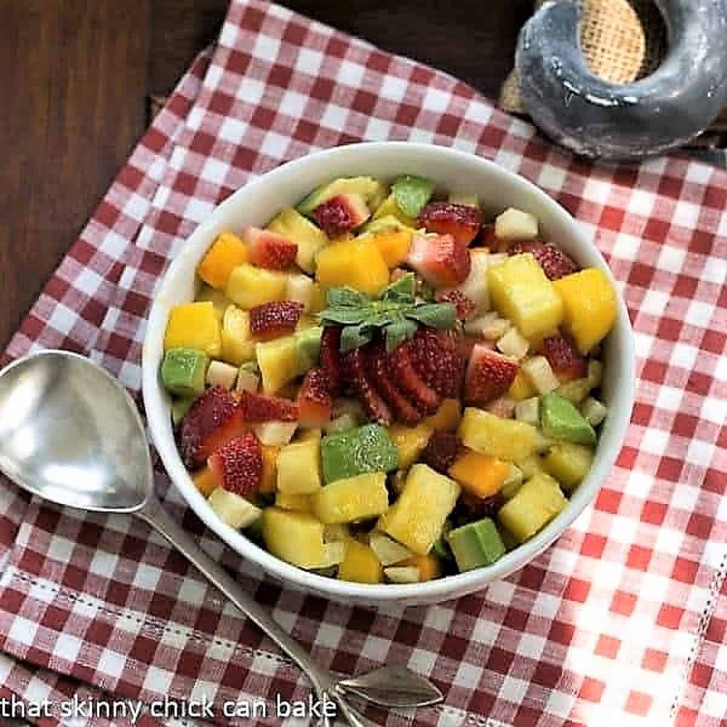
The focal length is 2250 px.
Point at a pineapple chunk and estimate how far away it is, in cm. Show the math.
Location: (421, 509)
Endpoints: (403, 542), (439, 474)
Apparent size = √((439 - 403)² + (542 - 474)²) = 77 px
Actual size ≈ 2.7 cm
Distance = focal length · actual size / apparent size = 2250 · 2.7 / 77 = 78.9 cm
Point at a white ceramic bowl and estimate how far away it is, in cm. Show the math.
Location: (386, 167)
Endpoints: (266, 174), (538, 552)
Apparent size = √((538 - 266)² + (552 - 174)²) = 466 px
Actual size ≈ 17.2 cm
Distance = focal length · actual size / apparent size = 2250 · 17.2 / 466 = 83.0 cm
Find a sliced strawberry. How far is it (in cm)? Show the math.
Location: (209, 425)
Endpoints: (184, 462), (232, 395)
Apparent size = √((232 - 184)² + (462 - 395)²) = 82 px
Actual size ≈ 3.0 cm
Distance = focal length · actual size / apparent size = 2250 · 3.0 / 82 = 82.3 cm
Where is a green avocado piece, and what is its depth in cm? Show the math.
Location: (345, 188)
Endpoints: (298, 205), (385, 185)
Apparent size = √((385 - 298)² + (205 - 185)²) = 89 px
Actual size ≈ 3.4 cm
Distance = focal length · actual size / apparent size = 2250 · 3.4 / 89 = 86.0 cm
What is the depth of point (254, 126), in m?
0.90
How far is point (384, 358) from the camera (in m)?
0.79
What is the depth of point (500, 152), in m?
0.89
